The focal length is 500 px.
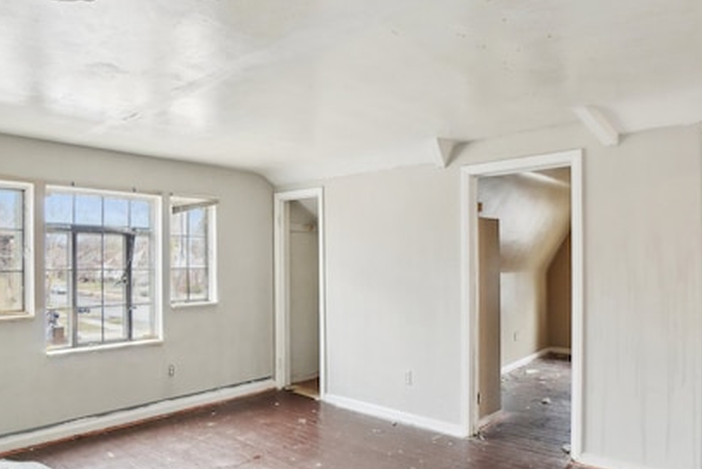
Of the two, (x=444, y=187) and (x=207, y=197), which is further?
(x=207, y=197)

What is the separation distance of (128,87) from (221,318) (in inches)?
110

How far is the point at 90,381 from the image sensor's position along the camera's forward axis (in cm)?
402

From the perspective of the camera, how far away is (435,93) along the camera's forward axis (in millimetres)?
2857

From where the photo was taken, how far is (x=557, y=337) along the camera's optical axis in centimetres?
745

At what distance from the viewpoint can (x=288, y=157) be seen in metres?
4.62

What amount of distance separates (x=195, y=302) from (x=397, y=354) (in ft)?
6.57

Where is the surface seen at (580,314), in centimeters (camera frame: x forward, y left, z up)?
(338, -157, -55)

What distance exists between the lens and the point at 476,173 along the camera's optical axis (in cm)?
393

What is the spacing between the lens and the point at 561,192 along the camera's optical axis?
6002mm

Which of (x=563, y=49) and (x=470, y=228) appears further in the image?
(x=470, y=228)

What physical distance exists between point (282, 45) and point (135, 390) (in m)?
3.42

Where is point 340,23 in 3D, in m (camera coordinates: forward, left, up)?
(1.96, 0.04, 0.80)

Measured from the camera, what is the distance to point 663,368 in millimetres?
3064

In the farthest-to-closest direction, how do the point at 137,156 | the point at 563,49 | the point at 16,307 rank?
1. the point at 137,156
2. the point at 16,307
3. the point at 563,49

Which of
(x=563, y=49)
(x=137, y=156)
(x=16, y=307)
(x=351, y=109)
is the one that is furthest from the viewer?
(x=137, y=156)

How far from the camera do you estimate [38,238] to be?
150 inches

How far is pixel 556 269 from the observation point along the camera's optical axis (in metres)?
7.50

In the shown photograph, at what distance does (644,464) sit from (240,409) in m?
3.29

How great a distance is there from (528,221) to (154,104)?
440 cm

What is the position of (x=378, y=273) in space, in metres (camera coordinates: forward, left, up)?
(4.53, -0.25, -0.36)

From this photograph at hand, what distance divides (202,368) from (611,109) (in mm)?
4013
